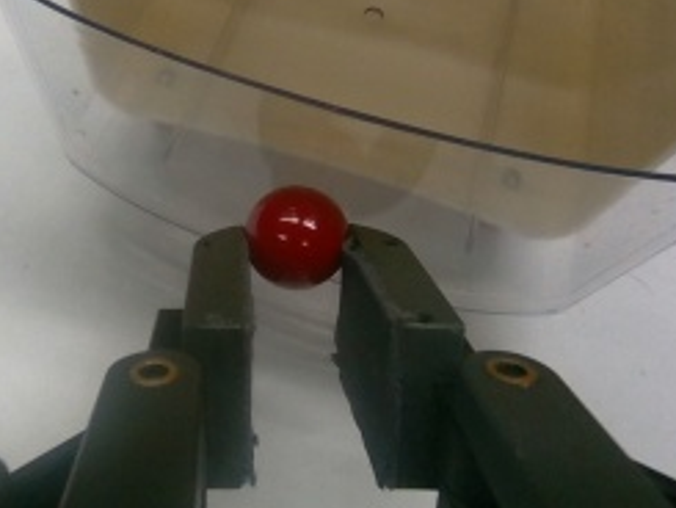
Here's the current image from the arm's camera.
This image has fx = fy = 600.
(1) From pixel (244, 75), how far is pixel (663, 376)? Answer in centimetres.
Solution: 13.2
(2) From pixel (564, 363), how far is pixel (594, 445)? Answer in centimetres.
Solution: 10.5
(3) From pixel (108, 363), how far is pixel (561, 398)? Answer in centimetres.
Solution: 10.8
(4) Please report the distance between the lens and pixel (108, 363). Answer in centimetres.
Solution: 14.1
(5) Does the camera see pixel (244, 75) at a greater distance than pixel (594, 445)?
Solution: Yes
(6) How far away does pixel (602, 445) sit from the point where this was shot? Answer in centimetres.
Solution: 6.3
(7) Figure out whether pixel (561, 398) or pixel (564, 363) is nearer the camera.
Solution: pixel (561, 398)
